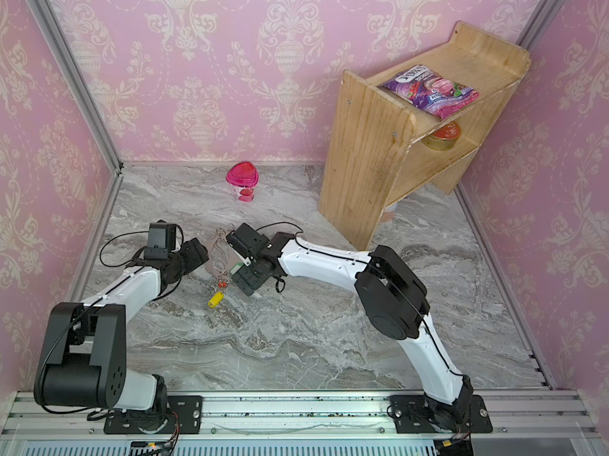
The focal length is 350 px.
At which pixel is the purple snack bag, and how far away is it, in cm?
(425, 89), 73.1 cm
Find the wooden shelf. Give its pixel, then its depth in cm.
(380, 152), 75.4 cm
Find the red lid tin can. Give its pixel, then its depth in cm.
(444, 139), 94.9 cm
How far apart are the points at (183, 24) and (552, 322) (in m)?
1.170
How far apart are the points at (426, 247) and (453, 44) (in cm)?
55.1
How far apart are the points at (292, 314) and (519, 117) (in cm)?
81.2
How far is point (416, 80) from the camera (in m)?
0.751
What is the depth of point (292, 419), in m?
0.747
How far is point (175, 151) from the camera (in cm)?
123.9
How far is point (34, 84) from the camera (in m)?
0.850
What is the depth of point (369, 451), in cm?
70.7
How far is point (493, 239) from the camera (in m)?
1.064
